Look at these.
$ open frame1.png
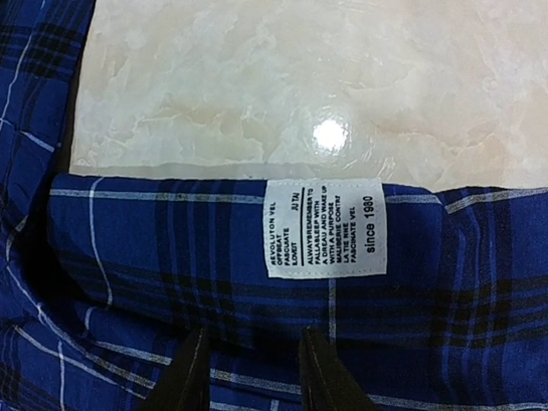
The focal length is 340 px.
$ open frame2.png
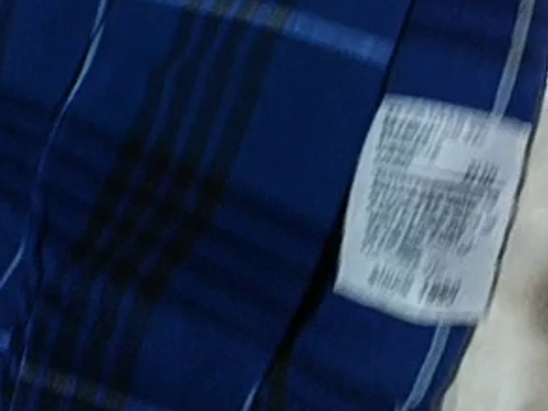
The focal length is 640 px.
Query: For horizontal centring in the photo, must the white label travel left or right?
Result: left
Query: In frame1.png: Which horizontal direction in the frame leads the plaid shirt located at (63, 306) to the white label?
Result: right
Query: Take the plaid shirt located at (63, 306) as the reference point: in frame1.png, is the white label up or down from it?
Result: up
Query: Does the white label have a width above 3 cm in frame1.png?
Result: Yes
